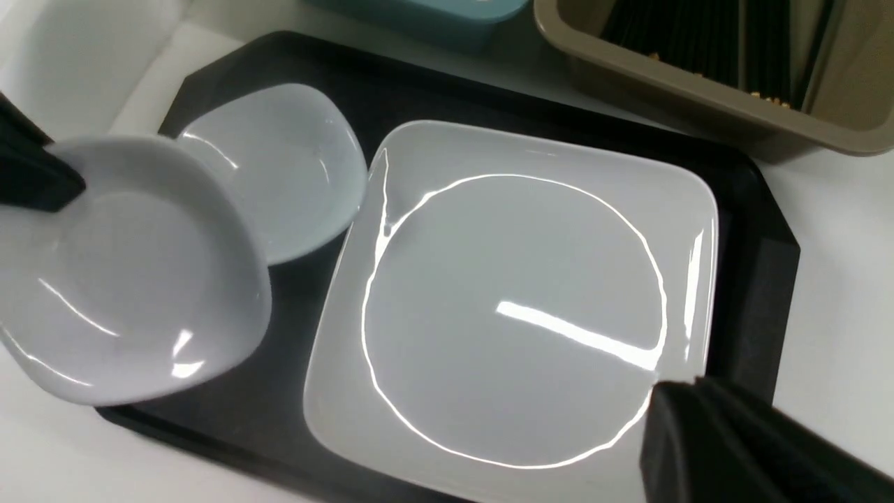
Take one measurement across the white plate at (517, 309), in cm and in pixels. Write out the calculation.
Physical size ≈ 24.5 cm
Edge pixels: (331, 284), (705, 358)
Size in the image = √((705 - 331)² + (358 - 284)²) = 381 px
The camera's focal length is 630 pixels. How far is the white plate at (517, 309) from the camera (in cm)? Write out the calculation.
Depth = focal length · physical size / size in the image = 630 · 24.5 / 381 = 40.5 cm
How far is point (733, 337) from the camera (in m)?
0.403
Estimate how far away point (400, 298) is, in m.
0.420
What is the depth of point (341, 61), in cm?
47.5
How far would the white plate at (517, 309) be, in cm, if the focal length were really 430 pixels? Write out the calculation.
Depth = focal length · physical size / size in the image = 430 · 24.5 / 381 = 27.7 cm
